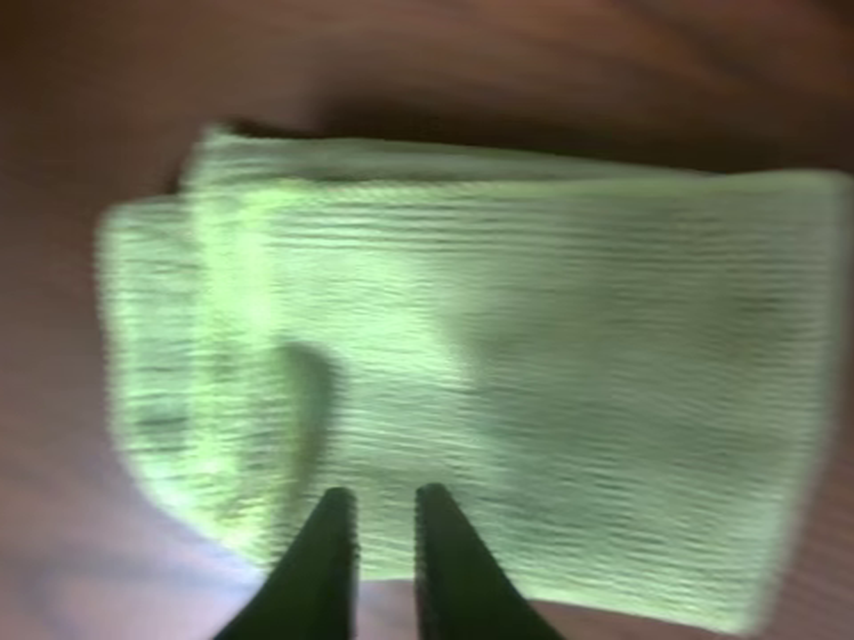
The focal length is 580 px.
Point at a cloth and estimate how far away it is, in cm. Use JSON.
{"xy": [523, 328], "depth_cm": 15.2}
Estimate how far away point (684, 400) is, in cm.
15.0
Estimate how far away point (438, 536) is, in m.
0.075
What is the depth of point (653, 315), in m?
0.147
